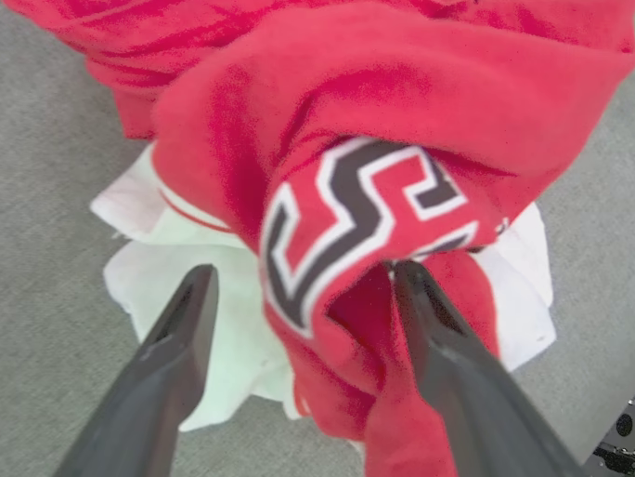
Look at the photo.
Could you work out the distance between the surface at (190, 363) and the surface at (60, 380)?
~11.8 cm.

the depth at the surface at (60, 380)?
~16.9 cm.

I need to know: is the surface at (474, 442) nearer the camera than the surface at (567, 358) is?
Yes.

What's the as-the-crow-flies distance from the surface at (567, 358) to the surface at (146, 454)?
~25.3 cm.

Quick one: depth of the surface at (146, 454)?
~6.4 cm.

Distance to the surface at (64, 191) exceeds distance to the surface at (190, 363) by how much?
~9.2 cm.

What is the depth value of the surface at (193, 474)?
~18.4 cm.

